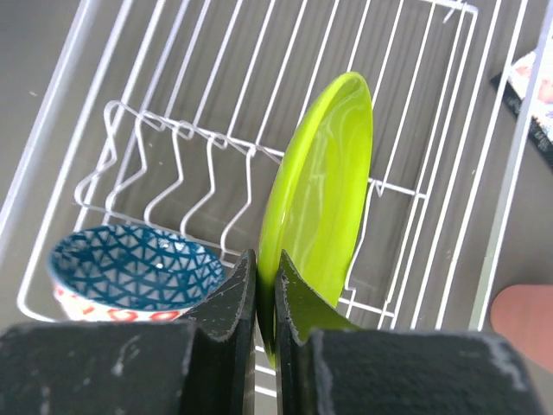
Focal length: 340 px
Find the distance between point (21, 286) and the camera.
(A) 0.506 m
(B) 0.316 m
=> B
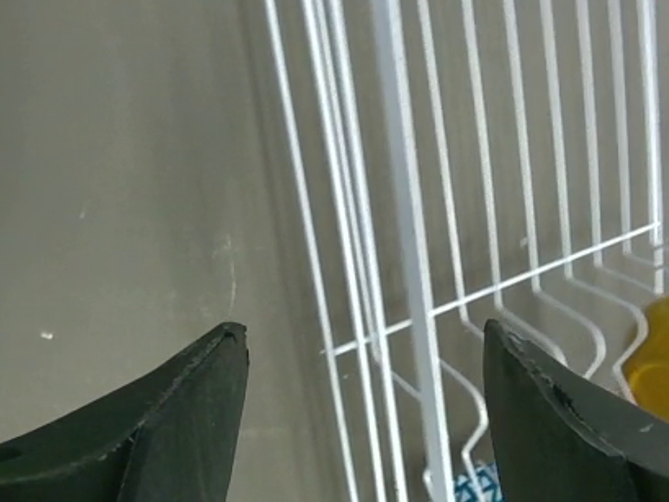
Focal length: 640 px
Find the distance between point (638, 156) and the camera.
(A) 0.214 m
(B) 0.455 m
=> B
